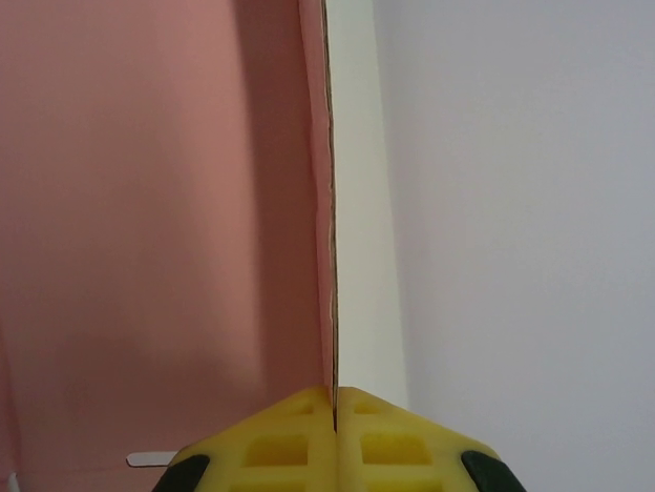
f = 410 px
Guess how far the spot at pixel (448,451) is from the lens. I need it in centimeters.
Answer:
Its depth is about 6.4 centimeters.
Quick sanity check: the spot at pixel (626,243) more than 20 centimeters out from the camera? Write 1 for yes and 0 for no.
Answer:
1
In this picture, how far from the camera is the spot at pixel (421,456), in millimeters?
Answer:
Roughly 68 millimeters.
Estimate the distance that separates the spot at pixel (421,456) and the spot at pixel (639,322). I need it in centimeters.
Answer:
That's roughly 47.6 centimeters.
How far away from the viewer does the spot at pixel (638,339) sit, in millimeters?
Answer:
It's roughly 429 millimeters from the lens.
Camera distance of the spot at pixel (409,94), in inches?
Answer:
The camera is 18.5 inches from the spot at pixel (409,94).
